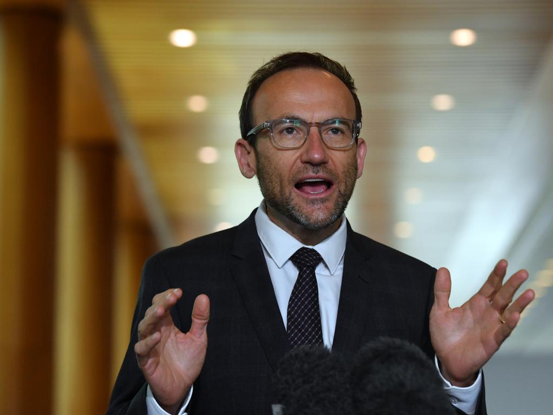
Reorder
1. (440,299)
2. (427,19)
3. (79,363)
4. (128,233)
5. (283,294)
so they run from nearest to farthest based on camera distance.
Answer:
(440,299)
(283,294)
(427,19)
(79,363)
(128,233)

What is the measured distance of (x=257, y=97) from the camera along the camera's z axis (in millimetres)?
2254

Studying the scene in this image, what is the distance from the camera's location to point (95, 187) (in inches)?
512

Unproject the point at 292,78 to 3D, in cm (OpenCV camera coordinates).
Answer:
(4, -34, 214)

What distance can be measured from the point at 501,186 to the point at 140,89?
6527 mm

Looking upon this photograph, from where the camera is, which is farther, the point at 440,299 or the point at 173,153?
the point at 173,153

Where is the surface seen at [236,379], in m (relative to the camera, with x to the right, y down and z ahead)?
(-0.09, 0.40, 1.91)

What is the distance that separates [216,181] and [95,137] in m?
2.65

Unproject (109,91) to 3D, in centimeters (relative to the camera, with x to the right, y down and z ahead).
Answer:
(-211, -146, 1024)

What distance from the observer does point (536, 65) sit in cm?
934

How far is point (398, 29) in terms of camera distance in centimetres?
836

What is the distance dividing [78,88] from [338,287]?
8441 mm

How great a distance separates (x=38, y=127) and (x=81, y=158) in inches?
204

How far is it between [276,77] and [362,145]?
1.18ft

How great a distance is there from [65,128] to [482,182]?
22.6 ft

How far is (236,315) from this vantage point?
6.56 feet

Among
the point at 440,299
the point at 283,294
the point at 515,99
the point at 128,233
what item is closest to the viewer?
the point at 440,299

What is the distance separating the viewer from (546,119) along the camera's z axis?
35.4 ft

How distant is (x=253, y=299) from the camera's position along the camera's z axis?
6.53 ft

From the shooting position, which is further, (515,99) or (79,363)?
(79,363)

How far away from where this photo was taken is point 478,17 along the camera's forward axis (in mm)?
8078

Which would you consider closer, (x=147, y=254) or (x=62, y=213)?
(x=62, y=213)

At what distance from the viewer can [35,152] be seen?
7.56 meters
